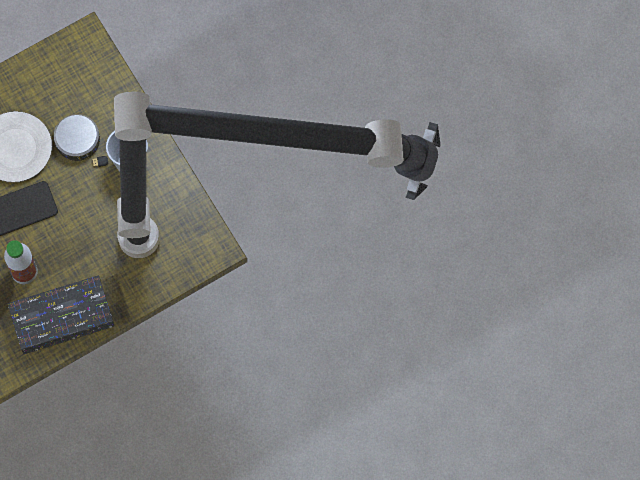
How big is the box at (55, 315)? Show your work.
Physical span: about 17.4 cm
Endpoints: (15, 328), (106, 300)
Apparent span = sqrt((106 - 15)^2 + (328 - 300)^2) = 95 px
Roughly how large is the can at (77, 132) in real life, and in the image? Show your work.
Physical span: about 8.9 cm
Endpoints: (77, 114), (77, 160)
Apparent span = 160 - 114 = 46 px
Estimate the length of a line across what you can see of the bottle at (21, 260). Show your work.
Physical span: about 4.9 cm
Endpoints: (8, 267), (32, 256)
Apparent span = sqrt((32 - 8)^2 + (267 - 256)^2) = 26 px
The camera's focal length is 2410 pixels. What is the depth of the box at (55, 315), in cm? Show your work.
Distance from the camera = focal length * physical span / apparent span = 2410 * 17.4 / 95 = 441.4 cm
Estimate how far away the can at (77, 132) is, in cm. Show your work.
Distance from the camera = focal length * physical span / apparent span = 2410 * 8.9 / 46 = 466.3 cm
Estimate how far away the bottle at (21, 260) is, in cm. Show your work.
Distance from the camera = focal length * physical span / apparent span = 2410 * 4.9 / 26 = 454.2 cm
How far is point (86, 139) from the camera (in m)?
4.54
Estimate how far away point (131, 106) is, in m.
3.86
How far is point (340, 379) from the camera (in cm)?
533.2
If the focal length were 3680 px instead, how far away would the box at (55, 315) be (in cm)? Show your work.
Distance from the camera = focal length * physical span / apparent span = 3680 * 17.4 / 95 = 674.0 cm
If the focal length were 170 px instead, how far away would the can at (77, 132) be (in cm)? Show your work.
Distance from the camera = focal length * physical span / apparent span = 170 * 8.9 / 46 = 32.9 cm
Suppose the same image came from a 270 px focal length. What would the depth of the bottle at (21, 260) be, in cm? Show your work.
Distance from the camera = focal length * physical span / apparent span = 270 * 4.9 / 26 = 50.9 cm
